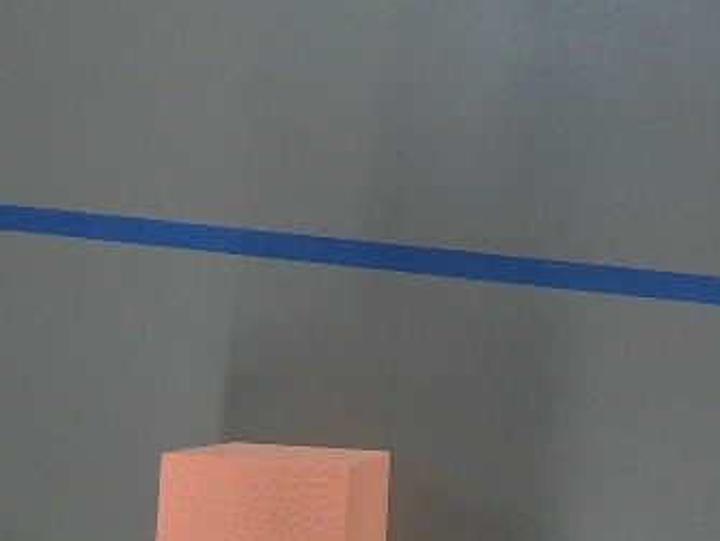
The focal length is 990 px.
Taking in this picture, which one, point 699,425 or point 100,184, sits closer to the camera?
point 699,425

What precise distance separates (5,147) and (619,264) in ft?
0.794

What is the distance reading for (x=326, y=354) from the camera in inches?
14.67

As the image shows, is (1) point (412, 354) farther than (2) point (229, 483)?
Yes

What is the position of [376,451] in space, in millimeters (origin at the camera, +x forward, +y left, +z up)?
(361, -6, -66)

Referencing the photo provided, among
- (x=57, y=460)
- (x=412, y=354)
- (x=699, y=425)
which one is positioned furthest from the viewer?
(x=57, y=460)

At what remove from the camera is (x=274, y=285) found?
0.380m

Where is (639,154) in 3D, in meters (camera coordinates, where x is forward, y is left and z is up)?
(0.356, -0.101, 0.042)

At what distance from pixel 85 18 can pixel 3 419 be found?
159 millimetres

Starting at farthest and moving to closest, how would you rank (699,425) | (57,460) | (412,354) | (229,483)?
(57,460) → (412,354) → (699,425) → (229,483)

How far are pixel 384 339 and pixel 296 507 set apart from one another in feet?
0.278

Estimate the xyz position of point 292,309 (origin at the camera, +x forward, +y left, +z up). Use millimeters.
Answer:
(377, 25, -15)

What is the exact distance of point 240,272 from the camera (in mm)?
383

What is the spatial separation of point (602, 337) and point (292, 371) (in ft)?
0.379

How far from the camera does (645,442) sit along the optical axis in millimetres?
344

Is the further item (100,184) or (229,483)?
(100,184)

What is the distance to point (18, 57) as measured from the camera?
1.352ft

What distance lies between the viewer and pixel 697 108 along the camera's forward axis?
0.353 metres

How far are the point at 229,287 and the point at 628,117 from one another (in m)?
0.161

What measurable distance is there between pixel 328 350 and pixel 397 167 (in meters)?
0.073

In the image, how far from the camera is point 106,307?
15.47 inches

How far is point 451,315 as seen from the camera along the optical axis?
0.364 meters

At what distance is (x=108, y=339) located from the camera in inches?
15.41
